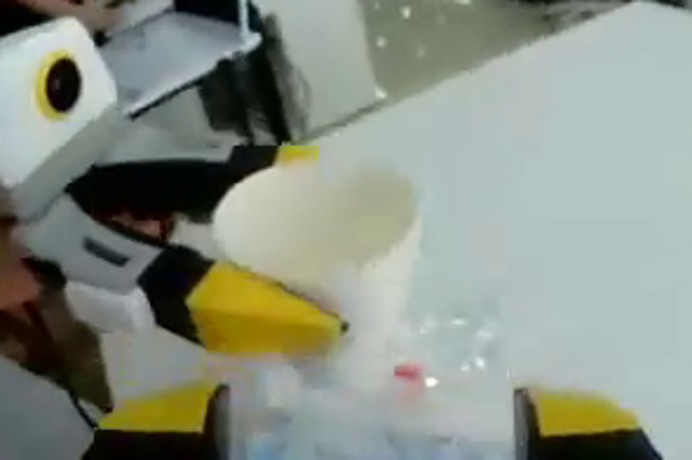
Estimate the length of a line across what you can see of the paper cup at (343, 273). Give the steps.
Actual span ≈ 5.7 cm
Edges: (243, 266), (411, 279)
Span in the image = √((411 - 243)² + (279 - 266)²) = 169 px
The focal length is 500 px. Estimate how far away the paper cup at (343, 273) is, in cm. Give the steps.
Depth = focal length × actual span / span in the image = 500 × 5.7 / 169 = 16.9 cm
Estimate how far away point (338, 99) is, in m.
2.222
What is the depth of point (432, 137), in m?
0.644
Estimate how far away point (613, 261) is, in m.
0.405
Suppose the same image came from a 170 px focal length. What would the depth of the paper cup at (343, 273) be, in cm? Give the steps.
Depth = focal length × actual span / span in the image = 170 × 5.7 / 169 = 5.7 cm
